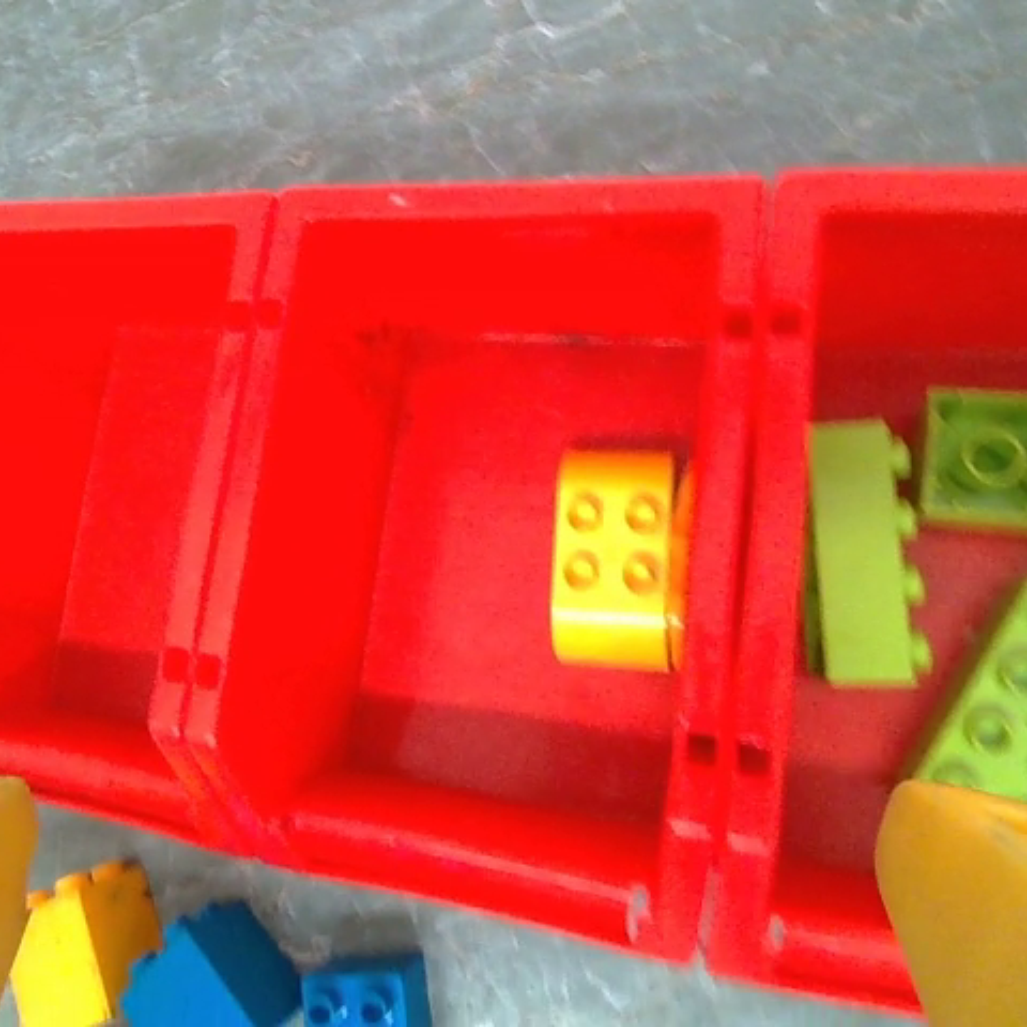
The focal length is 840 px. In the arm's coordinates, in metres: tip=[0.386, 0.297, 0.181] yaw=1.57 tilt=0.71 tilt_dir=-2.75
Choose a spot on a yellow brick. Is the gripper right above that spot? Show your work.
Yellow brick: at (619, 553)
Spot straight below the gripper: (635, 729)
Error right in the picture ≈ 0.000 m
Error up in the picture ≈ 0.049 m
Picture right, in the arm's axes = (cos(yaw), sin(yaw)) = (cos(1.57), sin(1.57)) = (0.001, 1.000)
Picture up, in the arm's axes = (-sin(yaw), cos(yaw)) = (-1.000, 0.001)
Move = error right × picture right + error up × picture up = 0.000 × (0.001, 1.000) + 0.049 × (-1.000, 0.001) = (-0.049, 0.000) m
Goal = tip + move = (0.386, 0.297) + (-0.049, 0.000) = (0.337, 0.297) m
Length of the move = √((-0.049)² + 0.000²) = 0.049 m
Lined up (within 0.02 m)? 0.049 ≥ 0.02, so no
